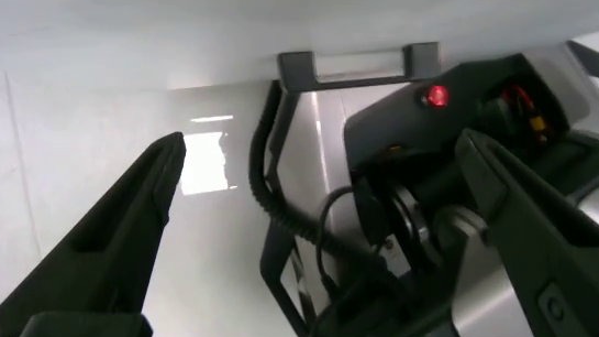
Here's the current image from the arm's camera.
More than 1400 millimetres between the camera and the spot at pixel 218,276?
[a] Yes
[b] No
[b] No

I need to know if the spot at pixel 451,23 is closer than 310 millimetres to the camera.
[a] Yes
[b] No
[a] Yes

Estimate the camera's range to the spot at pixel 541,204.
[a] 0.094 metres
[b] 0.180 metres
[a] 0.094 metres

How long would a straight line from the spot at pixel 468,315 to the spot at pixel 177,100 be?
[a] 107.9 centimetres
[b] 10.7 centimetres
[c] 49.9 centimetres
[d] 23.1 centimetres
[c] 49.9 centimetres

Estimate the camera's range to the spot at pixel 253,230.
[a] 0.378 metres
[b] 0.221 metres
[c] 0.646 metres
[c] 0.646 metres

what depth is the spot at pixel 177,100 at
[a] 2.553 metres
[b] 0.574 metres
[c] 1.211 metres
[b] 0.574 metres

